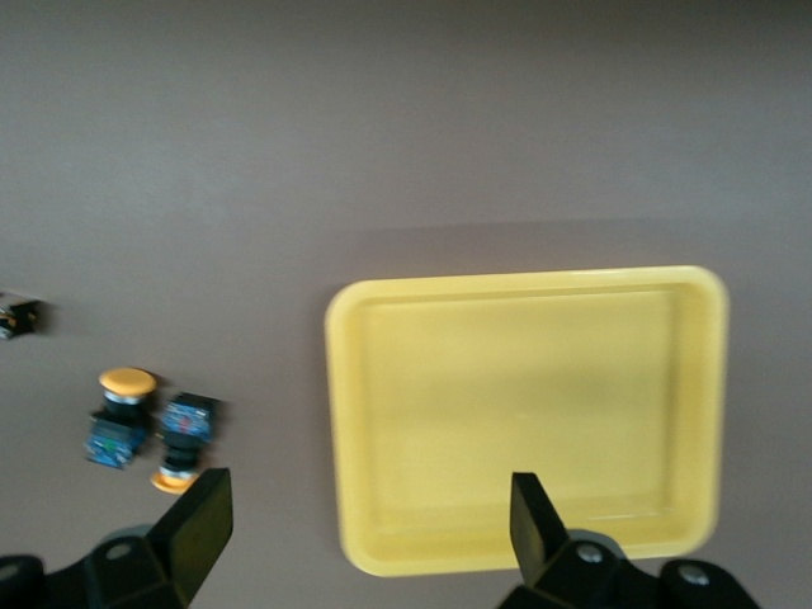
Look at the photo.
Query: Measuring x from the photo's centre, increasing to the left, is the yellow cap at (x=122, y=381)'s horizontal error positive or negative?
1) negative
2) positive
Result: 2
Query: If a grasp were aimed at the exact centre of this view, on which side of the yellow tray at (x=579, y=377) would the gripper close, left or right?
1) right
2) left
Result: 2
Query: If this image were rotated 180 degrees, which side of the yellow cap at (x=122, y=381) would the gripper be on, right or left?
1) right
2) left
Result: 2
